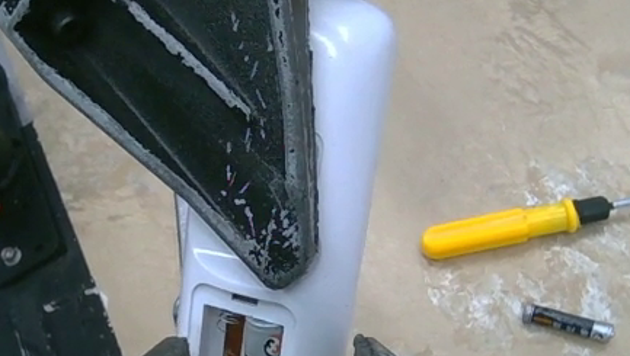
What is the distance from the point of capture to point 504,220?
345 mm

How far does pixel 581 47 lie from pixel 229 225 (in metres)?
0.344

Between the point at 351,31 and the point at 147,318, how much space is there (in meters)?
0.292

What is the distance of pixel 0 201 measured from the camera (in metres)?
0.443

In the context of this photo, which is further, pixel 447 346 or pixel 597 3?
pixel 597 3

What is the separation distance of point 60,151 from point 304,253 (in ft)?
1.259

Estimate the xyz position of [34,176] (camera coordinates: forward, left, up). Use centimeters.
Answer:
(45.0, 20.5, 0.1)

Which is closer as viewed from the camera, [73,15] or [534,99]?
[73,15]

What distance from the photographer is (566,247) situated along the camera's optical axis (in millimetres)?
348

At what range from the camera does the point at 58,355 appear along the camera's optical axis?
1.248 ft

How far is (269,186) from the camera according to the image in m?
0.131

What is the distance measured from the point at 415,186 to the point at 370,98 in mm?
254

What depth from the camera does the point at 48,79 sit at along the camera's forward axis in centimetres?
13.0

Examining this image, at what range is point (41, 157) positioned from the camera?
46.4cm

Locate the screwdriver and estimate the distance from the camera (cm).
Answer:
[520, 225], 34.2 cm

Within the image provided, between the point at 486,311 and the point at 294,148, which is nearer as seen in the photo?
the point at 294,148

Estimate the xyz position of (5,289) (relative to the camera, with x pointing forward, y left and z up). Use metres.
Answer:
(0.413, 0.212, -0.076)

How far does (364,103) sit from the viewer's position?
138mm

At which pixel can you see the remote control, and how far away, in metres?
[351, 202], 0.141 metres

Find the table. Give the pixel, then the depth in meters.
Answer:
(594, 58), 0.406 meters
